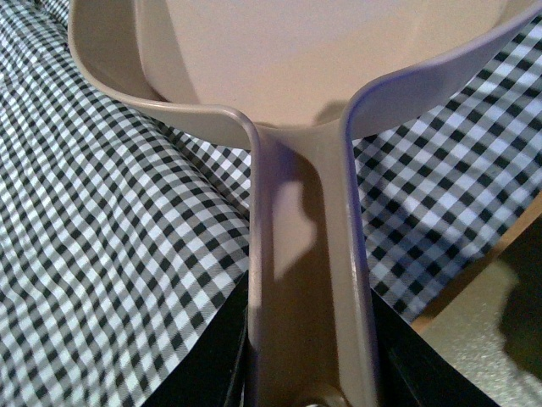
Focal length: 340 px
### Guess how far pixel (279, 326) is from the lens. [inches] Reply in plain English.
I'd say 3.3 in.

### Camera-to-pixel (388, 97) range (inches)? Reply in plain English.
Estimated at 3.9 in.

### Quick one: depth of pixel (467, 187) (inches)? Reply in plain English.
I'd estimate 11.1 in.

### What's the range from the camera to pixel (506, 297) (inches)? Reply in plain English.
I'd estimate 25.4 in.

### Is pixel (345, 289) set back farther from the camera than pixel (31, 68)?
No.

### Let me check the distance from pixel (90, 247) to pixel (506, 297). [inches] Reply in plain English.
Looks like 28.2 in.

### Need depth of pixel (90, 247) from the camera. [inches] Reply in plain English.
Looks like 13.1 in.

